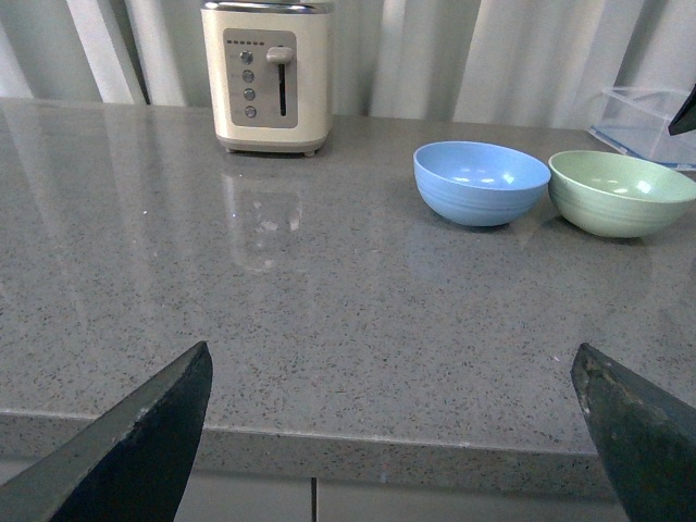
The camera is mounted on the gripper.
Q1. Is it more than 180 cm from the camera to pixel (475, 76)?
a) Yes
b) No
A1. b) No

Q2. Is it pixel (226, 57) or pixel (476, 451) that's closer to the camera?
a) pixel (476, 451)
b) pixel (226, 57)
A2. a) pixel (476, 451)

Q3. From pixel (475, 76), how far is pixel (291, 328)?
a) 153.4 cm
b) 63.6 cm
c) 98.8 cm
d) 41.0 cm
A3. b) 63.6 cm

